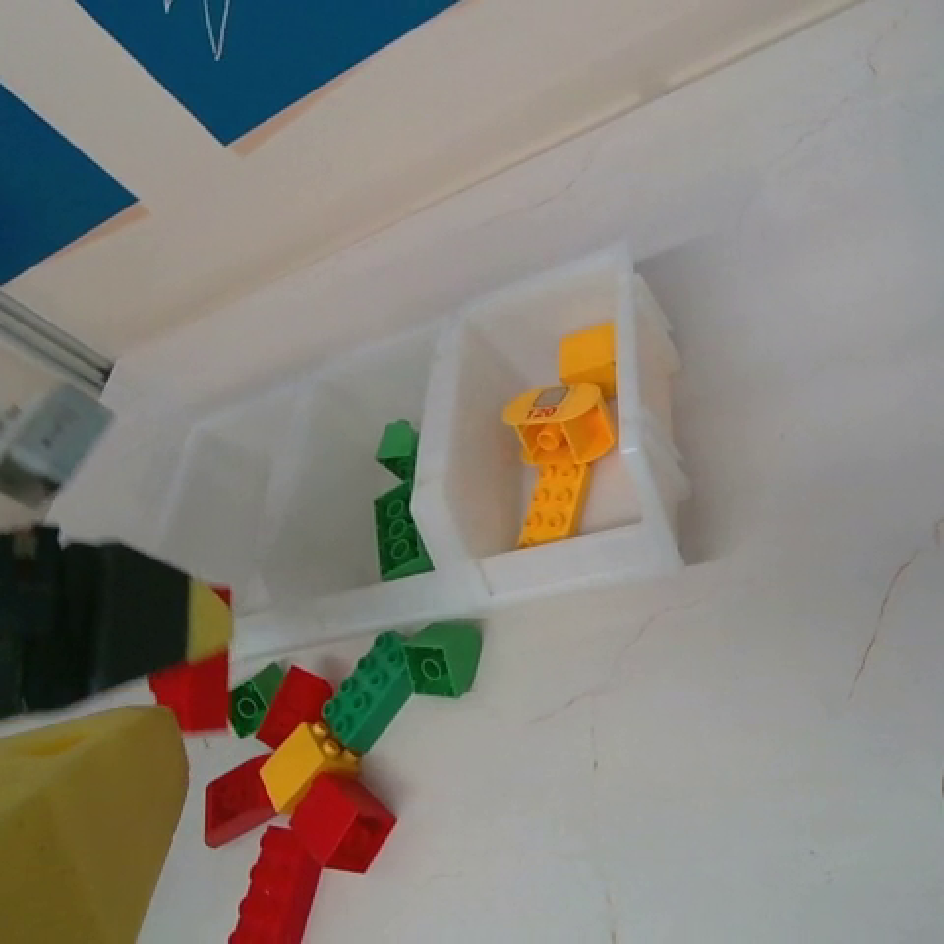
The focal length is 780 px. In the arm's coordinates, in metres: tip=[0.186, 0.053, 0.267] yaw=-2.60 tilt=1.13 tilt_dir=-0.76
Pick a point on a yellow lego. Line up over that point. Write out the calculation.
Yellow lego: at (311, 752)
Spot straight below the gripper: (905, 908)
Error right in the image ≈ -0.286 m
Error up in the image ≈ 0.080 m
Image right, in the arm's axes = (cos(yaw), sin(yaw)) = (cos(-2.60), sin(-2.60)) = (-0.857, -0.516)
Image up, in the arm's axes = (-sin(yaw), cos(yaw)) = (0.516, -0.857)
Move = error right × image right + error up × image up = -0.286 × (-0.857, -0.516) + 0.080 × (0.516, -0.857) = (0.286, 0.079) m
Goal = tip + move = (0.186, 0.053) + (0.286, 0.079) = (0.472, 0.132) m
Distance to move = √(0.286² + 0.079²) = 0.297 m
Already lined up (within 0.02 m)? 0.297 ≥ 0.02, so no
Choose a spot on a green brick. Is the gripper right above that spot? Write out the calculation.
Green brick: at (376, 689)
Spot straight below the gripper: (905, 908)
Error right in the image ≈ -0.256 m
Error up in the image ≈ 0.114 m
Image right, in the arm's axes = (cos(yaw), sin(yaw)) = (cos(-2.60), sin(-2.60)) = (-0.857, -0.516)
Image up, in the arm's axes = (-sin(yaw), cos(yaw)) = (0.516, -0.857)
Move = error right × image right + error up × image up = -0.256 × (-0.857, -0.516) + 0.114 × (0.516, -0.857) = (0.278, 0.034) m
Goal = tip + move = (0.186, 0.053) + (0.278, 0.034) = (0.464, 0.087) m
Distance to move = √(0.278² + 0.034²) = 0.280 m
Lined up (within 0.02 m)? 0.280 ≥ 0.02, so no
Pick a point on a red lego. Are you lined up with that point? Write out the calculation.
Red lego: at (343, 825)
Spot straight below the gripper: (905, 908)
Error right in the image ≈ -0.255 m
Error up in the image ≈ 0.041 m
Image right, in the arm's axes = (cos(yaw), sin(yaw)) = (cos(-2.60), sin(-2.60)) = (-0.857, -0.516)
Image up, in the arm's axes = (-sin(yaw), cos(yaw)) = (0.516, -0.857)
Move = error right × image right + error up × image up = -0.255 × (-0.857, -0.516) + 0.041 × (0.516, -0.857) = (0.240, 0.096) m
Goal = tip + move = (0.186, 0.053) + (0.240, 0.096) = (0.426, 0.149) m
Distance to move = √(0.240² + 0.096²) = 0.258 m
Lined up (within 0.02 m)? 0.258 ≥ 0.02, so no
